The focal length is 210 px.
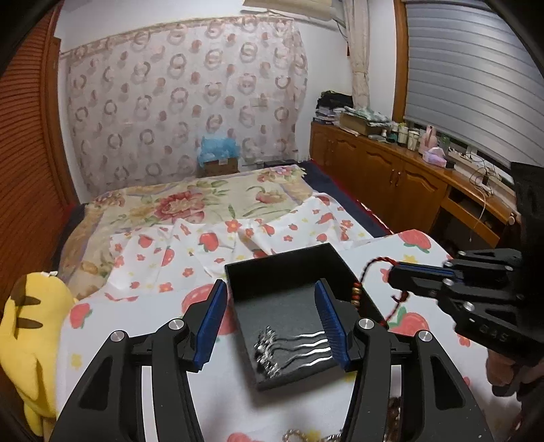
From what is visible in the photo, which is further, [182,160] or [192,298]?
[182,160]

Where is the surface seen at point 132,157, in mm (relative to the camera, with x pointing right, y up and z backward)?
(-1275, 671, -1512)

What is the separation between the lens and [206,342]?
7.7 cm

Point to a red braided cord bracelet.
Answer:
(355, 295)

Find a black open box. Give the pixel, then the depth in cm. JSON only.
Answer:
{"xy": [289, 265], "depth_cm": 24.2}

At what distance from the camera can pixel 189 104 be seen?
4.865 feet

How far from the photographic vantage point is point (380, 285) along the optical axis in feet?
0.869

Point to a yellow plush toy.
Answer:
(31, 340)

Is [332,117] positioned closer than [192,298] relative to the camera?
No

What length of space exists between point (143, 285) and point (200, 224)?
0.365 meters

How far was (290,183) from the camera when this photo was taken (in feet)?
3.924

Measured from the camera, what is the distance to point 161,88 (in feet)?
4.214

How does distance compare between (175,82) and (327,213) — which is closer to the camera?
(327,213)

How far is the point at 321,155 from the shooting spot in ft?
6.646

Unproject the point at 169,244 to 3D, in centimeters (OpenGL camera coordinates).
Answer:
(-32.8, -4.1, -61.7)

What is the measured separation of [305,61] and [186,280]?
2.137 m

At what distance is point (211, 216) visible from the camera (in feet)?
2.987

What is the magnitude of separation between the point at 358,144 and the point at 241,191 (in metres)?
1.068

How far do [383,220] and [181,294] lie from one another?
61.14 inches

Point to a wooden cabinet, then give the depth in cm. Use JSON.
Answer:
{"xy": [391, 177], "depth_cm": 126.8}

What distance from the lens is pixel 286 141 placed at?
6.457ft
